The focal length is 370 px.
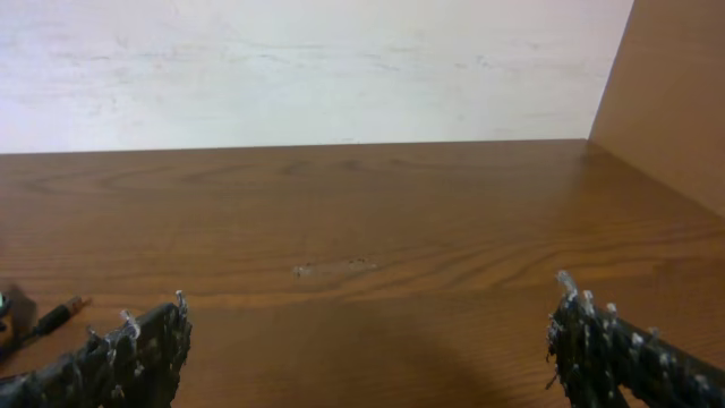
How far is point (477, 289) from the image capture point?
13.49 inches

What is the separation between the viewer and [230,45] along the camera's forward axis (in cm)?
52.2

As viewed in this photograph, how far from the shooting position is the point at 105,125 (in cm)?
55.4

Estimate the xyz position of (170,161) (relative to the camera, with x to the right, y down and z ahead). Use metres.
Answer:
(-0.280, -0.060, 0.543)

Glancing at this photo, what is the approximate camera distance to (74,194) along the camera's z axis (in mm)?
456

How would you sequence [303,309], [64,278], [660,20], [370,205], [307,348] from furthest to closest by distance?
1. [660,20]
2. [370,205]
3. [64,278]
4. [303,309]
5. [307,348]

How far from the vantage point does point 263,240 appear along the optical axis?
393 mm

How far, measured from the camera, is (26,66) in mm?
499

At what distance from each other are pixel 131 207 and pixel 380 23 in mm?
416

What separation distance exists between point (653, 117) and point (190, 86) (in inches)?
27.63

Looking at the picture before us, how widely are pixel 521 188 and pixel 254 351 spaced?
1.345ft

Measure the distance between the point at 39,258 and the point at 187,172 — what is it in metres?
0.201

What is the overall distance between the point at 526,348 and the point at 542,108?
49.3cm

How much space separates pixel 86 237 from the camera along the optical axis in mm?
385

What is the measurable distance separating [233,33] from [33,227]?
34.1 centimetres

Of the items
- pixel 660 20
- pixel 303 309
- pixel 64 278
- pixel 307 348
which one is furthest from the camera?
pixel 660 20

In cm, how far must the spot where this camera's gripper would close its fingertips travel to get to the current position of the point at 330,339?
21.0

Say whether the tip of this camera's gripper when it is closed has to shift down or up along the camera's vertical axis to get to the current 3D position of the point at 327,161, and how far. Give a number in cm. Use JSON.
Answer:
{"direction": "up", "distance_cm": 9.7}

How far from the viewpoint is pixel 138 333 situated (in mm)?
76

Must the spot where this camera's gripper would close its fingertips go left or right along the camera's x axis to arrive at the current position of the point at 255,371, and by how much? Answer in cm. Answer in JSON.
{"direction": "left", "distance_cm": 7.5}

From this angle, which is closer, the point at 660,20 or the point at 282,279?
the point at 282,279

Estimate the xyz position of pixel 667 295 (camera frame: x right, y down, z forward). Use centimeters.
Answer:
(29.2, 8.8, 34.4)

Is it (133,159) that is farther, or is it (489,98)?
(489,98)

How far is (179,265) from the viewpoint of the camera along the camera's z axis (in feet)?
1.165

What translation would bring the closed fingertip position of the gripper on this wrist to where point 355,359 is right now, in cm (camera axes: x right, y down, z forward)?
(-0.3, 8.3, 18.0)

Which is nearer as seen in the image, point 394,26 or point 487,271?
point 487,271

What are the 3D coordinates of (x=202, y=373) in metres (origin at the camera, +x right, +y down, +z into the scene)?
(-0.112, 0.122, 0.261)
